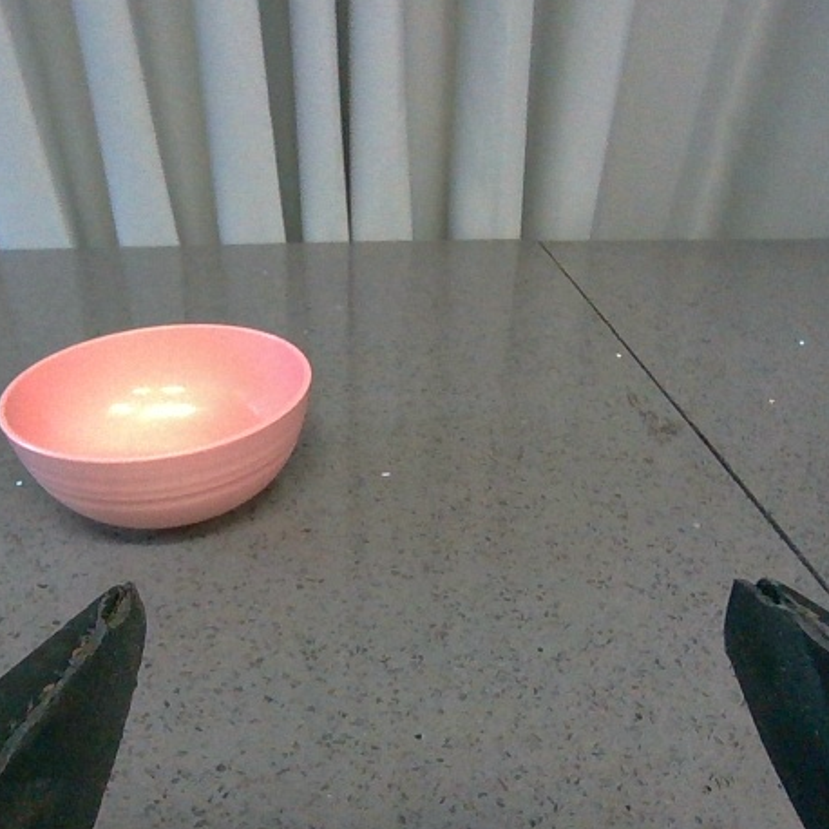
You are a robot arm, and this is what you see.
The span of the bowl at 158,422 from edge to edge is 11.6 centimetres.
From where the picture was taken, the bowl at 158,422 is about 38.6 centimetres away.
